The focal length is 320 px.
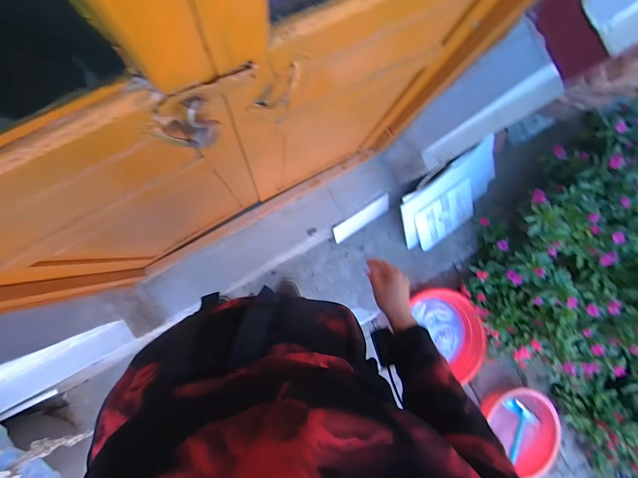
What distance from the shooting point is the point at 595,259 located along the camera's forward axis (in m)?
1.201

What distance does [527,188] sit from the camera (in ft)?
4.425

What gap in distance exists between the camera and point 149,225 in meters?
1.051

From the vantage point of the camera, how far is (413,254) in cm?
148.8

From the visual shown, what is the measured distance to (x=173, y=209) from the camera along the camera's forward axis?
1.074 meters

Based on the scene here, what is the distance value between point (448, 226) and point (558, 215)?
462mm

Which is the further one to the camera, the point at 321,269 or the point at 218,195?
the point at 321,269

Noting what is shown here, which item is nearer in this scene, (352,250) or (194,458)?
(194,458)

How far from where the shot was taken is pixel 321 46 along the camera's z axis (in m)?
0.388

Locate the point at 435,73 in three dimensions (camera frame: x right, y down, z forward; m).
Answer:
(0.273, -0.387, 0.741)

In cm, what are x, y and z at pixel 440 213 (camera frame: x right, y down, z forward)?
(54.4, -11.4, 142.2)

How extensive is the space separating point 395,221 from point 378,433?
4.232ft

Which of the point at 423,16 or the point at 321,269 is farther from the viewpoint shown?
the point at 321,269

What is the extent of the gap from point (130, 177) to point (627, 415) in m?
2.087

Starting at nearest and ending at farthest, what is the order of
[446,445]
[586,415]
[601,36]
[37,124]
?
[446,445] → [37,124] → [601,36] → [586,415]

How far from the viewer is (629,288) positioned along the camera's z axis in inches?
49.04

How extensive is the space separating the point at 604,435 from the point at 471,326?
0.787 m

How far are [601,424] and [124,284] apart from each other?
207.4 centimetres

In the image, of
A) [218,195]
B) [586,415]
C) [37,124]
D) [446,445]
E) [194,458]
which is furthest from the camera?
[586,415]

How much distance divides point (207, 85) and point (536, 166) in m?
1.443

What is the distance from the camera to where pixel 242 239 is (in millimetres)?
1276

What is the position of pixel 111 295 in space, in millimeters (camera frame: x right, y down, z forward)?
(-629, 170, 958)

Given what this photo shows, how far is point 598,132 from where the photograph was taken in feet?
4.041
